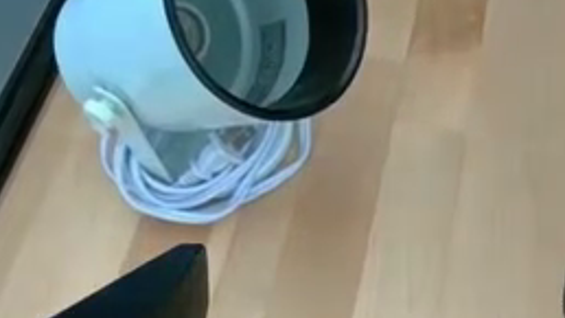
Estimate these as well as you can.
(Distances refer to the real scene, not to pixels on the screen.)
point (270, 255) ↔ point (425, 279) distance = 0.091 m
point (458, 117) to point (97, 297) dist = 0.387 m
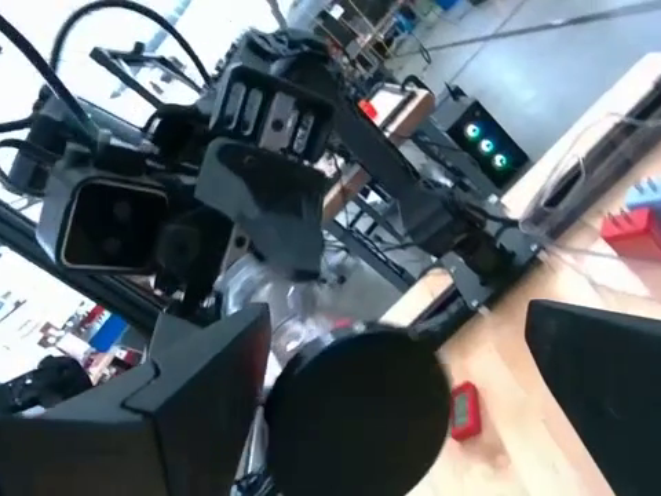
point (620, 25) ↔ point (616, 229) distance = 3.122 m
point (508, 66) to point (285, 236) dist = 4.349 m
